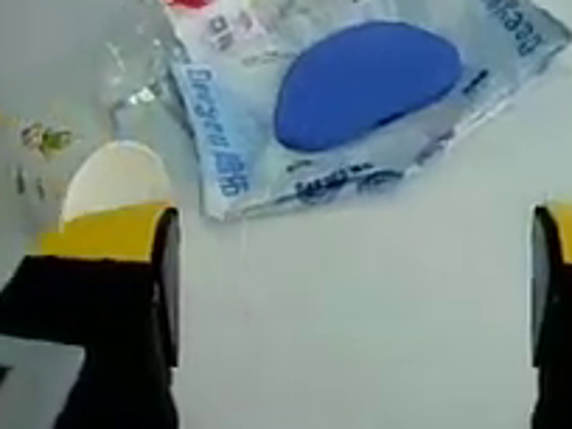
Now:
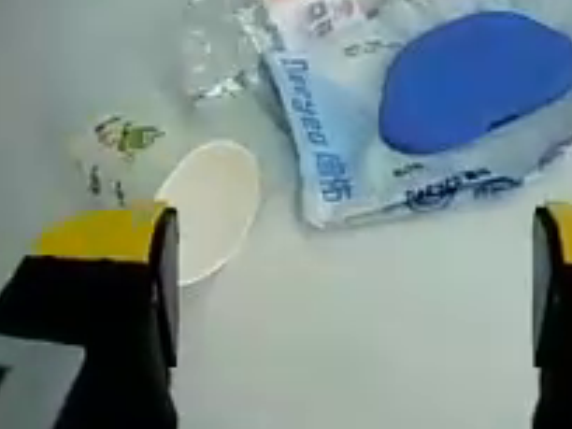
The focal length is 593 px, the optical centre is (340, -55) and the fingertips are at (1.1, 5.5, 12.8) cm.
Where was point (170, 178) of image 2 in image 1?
[77, 175]
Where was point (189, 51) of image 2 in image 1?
[106, 65]
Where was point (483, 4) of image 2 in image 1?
[373, 14]
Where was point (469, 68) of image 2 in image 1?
[356, 73]
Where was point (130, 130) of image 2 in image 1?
[49, 134]
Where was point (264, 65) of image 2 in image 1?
[171, 75]
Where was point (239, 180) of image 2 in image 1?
[143, 178]
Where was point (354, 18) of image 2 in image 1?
[254, 31]
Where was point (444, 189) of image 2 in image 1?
[331, 182]
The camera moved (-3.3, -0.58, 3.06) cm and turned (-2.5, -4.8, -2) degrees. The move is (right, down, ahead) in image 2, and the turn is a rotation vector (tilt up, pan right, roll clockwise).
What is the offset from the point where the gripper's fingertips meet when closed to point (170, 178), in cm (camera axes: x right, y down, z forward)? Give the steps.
In image 1: (77, 175)
Lens distortion: too large to triangulate
Estimated depth ≈ 22.2 cm
Right of the camera ≈ -7.0 cm
Down from the camera ≈ 9.5 cm
Offset = (right, down, depth) − fingertips = (-7.0, 9.5, 22.2) − (1.1, 5.5, 12.8) = (-8.1, 4.0, 9.4) cm
Between the fingers? no
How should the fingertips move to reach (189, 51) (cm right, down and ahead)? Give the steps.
In image 1: (106, 65)
Lens distortion: too large to triangulate
Estimated depth ≈ 32.2 cm
Right of the camera ≈ -8.5 cm
Down from the camera ≈ 6.0 cm
Offset = (right, down, depth) − fingertips = (-8.5, 6.0, 32.2) − (1.1, 5.5, 12.8) = (-9.6, 0.5, 19.4) cm
Between the fingers? no
